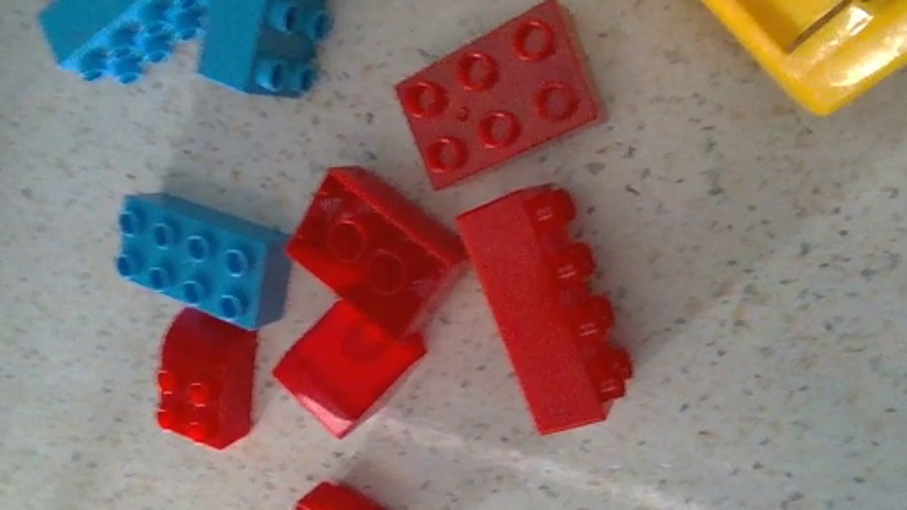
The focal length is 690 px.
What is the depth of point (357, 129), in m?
0.221
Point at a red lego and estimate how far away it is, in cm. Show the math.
Position in the image: (378, 250)
Edges: (312, 203), (438, 293)
Span in the image = √((438 - 312)² + (293 - 203)²) = 155 px
True span ≈ 4.8 cm
Depth = focal length × true span / span in the image = 690 × 4.8 / 155 = 21.4 cm
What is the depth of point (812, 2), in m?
0.131
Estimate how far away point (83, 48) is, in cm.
22.3
